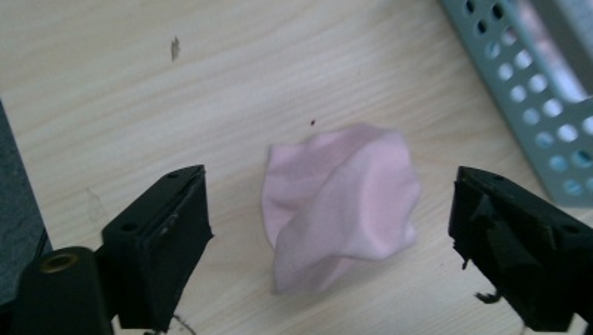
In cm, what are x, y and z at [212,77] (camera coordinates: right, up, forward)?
(-5.4, 5.8, 20.7)

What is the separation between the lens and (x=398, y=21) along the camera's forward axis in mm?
215

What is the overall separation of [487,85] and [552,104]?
0.156 feet

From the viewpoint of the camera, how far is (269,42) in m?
0.21

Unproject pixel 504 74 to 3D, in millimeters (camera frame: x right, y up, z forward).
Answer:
(123, 55, 187)

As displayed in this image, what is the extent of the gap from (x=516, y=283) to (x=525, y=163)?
0.17m

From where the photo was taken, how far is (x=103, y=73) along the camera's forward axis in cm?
20.7

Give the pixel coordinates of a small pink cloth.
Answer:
(341, 205)

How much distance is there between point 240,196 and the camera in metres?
0.20

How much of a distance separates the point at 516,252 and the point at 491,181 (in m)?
0.02

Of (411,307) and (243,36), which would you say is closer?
(411,307)

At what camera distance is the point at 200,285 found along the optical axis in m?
0.19

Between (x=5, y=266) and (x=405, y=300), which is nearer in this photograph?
(x=405, y=300)

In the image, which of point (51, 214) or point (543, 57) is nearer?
point (543, 57)

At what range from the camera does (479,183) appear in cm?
8.6

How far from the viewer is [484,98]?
20.7 cm

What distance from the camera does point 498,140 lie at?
203mm

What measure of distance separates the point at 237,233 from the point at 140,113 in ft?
0.32
